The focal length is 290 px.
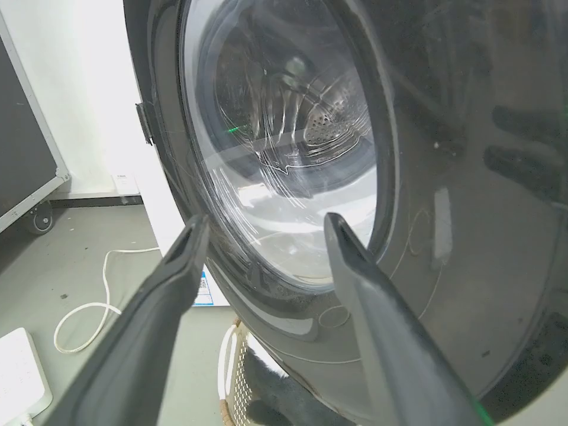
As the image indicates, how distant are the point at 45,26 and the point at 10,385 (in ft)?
3.336

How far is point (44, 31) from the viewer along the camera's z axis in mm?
850

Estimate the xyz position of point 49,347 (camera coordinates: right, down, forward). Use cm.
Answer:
(-55.5, 31.9, 65.1)

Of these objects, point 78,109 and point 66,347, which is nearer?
point 66,347

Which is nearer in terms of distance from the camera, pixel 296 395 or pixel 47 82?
pixel 296 395

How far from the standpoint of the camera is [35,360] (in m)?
0.593

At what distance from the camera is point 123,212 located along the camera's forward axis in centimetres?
114.9

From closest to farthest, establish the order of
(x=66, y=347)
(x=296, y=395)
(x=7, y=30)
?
(x=296, y=395) → (x=66, y=347) → (x=7, y=30)

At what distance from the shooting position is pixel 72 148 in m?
1.068

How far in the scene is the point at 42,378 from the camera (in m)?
0.561

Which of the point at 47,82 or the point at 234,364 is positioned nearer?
the point at 234,364

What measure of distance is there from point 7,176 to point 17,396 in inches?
27.39

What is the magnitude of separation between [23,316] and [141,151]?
0.660 meters

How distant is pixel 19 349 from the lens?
61.5 centimetres

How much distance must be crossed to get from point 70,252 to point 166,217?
2.186 feet

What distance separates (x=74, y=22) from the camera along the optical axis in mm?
840

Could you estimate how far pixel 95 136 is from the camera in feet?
3.422

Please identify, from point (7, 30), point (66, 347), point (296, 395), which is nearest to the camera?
point (296, 395)

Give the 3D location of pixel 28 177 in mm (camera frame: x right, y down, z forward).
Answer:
(-889, -124, 945)

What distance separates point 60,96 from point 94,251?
0.565 metres

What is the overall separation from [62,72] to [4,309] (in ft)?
2.528

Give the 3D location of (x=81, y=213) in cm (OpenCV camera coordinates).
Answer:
(-85.7, 0.3, 118.0)

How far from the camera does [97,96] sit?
947 millimetres
